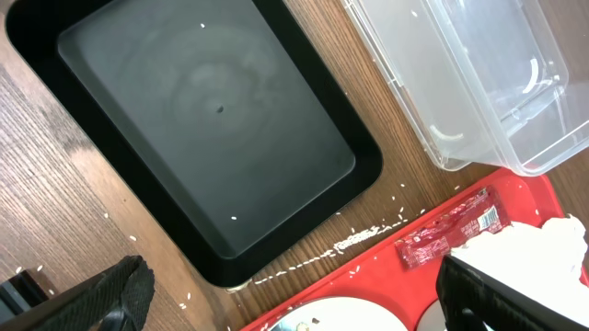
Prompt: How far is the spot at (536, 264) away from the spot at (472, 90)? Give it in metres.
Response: Roughly 0.259 metres.

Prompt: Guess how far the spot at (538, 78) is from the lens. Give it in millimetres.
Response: Roughly 333 millimetres.

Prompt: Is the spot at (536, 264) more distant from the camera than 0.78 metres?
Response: No.

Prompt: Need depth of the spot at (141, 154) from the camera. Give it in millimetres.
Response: Roughly 271 millimetres.

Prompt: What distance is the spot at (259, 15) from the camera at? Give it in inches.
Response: Roughly 11.0 inches.

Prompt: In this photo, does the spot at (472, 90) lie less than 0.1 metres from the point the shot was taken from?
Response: No.

